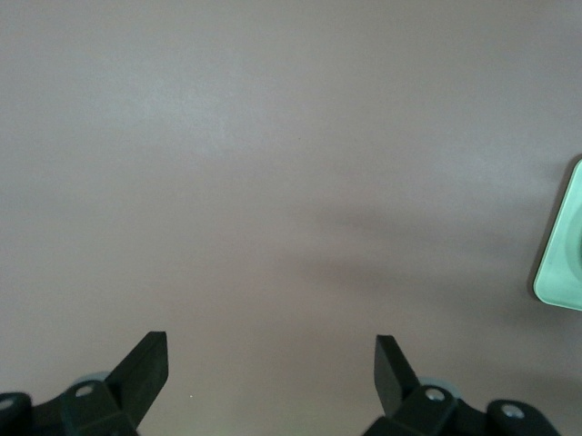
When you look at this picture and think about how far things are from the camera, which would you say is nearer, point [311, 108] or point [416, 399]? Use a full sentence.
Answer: Point [311, 108] and point [416, 399] differ in depth, and the closer of them is point [416, 399].
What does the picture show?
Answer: A plain, slightly shiny greyish-beige surface with two black gripper fingers at the bottom and part of a mint-green object with a rounded corner at the right edge.
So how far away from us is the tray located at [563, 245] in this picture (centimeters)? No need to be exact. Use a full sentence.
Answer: The range from the camera to the tray located at [563, 245] is 60 cm.
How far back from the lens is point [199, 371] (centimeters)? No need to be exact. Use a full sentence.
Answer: In this image, the depth of point [199, 371] is roughly 65 cm.
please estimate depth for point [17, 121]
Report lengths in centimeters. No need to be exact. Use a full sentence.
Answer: From the look of it, point [17, 121] is 58 cm from the camera.
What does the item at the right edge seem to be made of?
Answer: Probably plastic
